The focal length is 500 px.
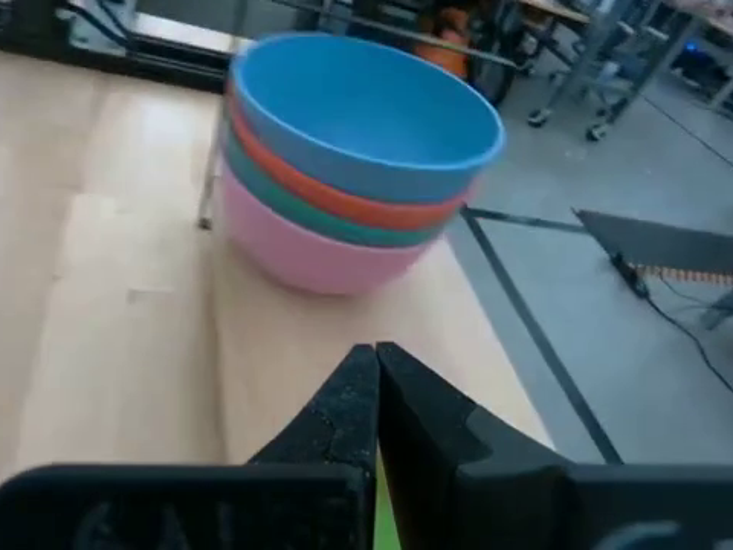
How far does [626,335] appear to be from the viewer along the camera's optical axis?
6.819 feet

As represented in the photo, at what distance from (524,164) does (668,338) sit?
126.6 cm

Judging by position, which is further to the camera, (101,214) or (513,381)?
(101,214)

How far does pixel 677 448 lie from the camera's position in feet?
5.590

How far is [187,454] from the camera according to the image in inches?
10.26

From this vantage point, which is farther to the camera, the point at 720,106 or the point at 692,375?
the point at 720,106

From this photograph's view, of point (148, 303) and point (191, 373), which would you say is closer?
point (191, 373)

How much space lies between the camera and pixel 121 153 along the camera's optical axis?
16.47 inches

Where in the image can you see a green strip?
[382,526]

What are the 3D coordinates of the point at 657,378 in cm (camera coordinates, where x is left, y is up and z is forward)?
(-109.1, -39.0, 194.4)

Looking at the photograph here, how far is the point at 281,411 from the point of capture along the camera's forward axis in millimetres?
251

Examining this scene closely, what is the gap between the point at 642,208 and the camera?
308.9cm

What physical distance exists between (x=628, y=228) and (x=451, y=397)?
3086 millimetres

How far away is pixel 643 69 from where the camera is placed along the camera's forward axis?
12.329 ft

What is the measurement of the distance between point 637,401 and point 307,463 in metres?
2.043

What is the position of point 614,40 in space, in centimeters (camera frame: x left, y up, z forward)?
(-180.1, 171.4, 375.4)

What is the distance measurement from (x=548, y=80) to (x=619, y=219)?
1961mm

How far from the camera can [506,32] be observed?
10.798ft
